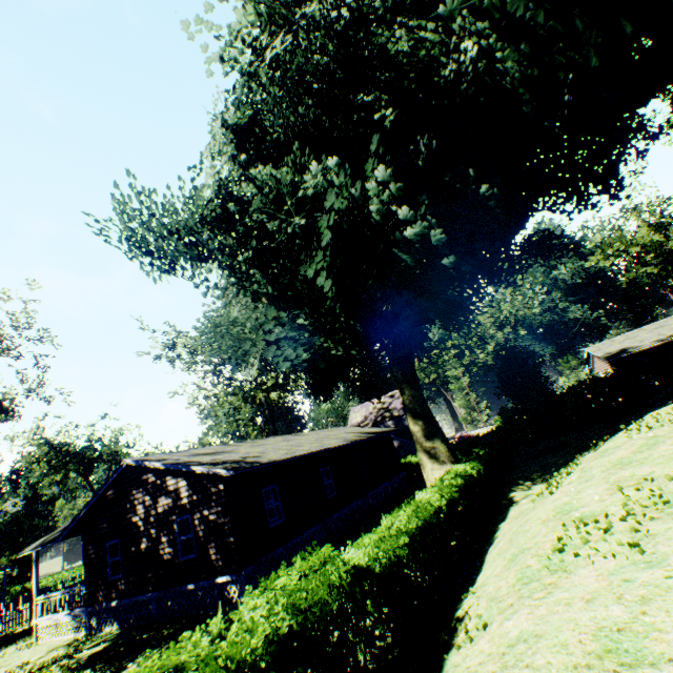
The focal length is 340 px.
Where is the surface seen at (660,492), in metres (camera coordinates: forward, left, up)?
(5.54, -5.34, -2.57)

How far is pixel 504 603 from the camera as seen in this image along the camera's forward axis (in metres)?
5.25

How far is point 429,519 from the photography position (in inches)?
344

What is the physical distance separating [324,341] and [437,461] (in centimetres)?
881

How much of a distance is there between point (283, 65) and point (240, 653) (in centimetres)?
1561

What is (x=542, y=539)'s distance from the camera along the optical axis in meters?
6.19

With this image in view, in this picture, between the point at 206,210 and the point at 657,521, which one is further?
the point at 206,210

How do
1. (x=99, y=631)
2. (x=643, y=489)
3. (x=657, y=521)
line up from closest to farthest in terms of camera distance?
(x=657, y=521)
(x=643, y=489)
(x=99, y=631)

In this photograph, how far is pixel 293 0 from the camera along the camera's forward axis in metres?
11.2

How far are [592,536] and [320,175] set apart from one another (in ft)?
35.1

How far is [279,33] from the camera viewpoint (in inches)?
470

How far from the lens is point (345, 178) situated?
996 cm

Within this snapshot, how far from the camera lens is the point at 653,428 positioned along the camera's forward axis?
8.44 metres

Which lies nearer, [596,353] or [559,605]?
[559,605]

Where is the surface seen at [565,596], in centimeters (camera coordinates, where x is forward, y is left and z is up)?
(446, -303, -345)

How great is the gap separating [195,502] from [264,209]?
12.0 metres

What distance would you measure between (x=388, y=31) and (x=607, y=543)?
61.8ft

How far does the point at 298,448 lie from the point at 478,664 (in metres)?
14.5

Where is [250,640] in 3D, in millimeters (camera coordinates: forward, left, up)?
(3971, 1011, -3592)

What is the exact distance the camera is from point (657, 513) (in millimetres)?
5027

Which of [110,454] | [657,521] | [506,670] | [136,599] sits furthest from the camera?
[110,454]

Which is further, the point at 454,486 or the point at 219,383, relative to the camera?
the point at 219,383

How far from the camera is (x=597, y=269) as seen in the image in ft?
253
